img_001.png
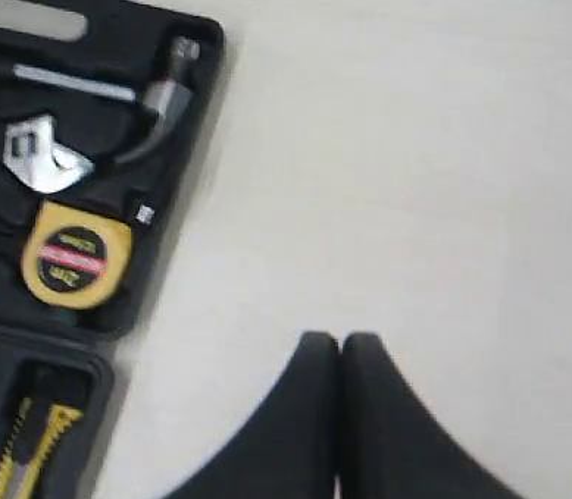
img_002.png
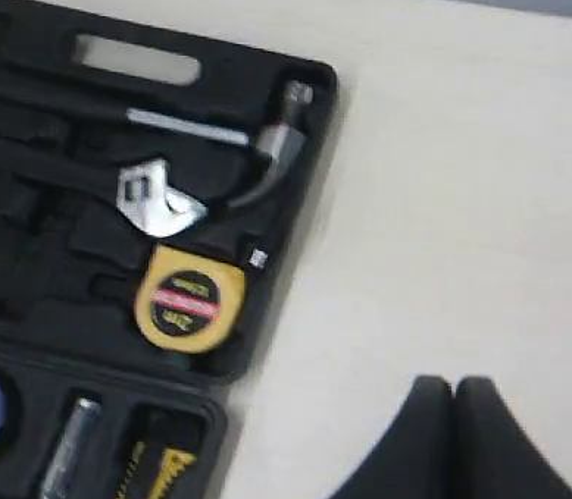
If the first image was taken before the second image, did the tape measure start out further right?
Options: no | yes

no

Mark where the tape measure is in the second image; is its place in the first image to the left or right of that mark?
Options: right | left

left

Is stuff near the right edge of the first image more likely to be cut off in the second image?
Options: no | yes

yes

